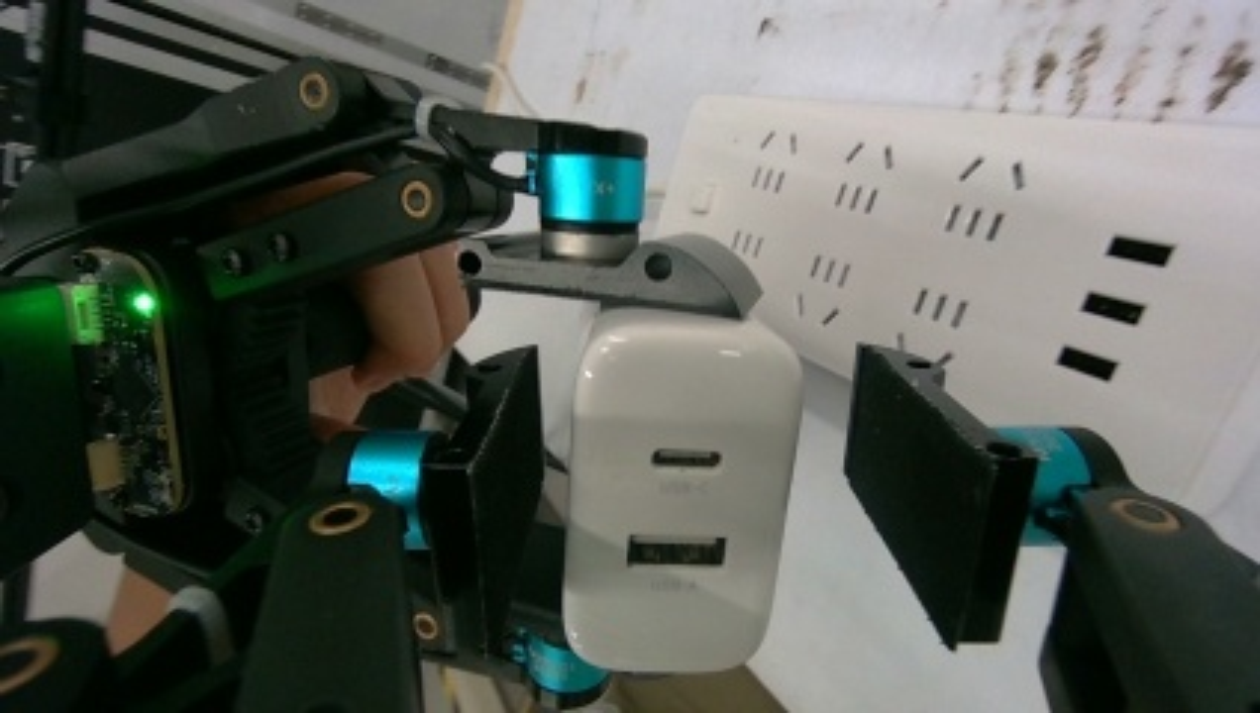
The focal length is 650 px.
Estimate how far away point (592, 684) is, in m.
0.110
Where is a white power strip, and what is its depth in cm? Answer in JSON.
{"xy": [1026, 245], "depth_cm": 16.8}
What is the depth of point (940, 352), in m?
0.184
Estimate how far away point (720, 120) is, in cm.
27.0
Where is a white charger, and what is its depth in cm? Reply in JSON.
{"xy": [687, 378], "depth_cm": 6.3}
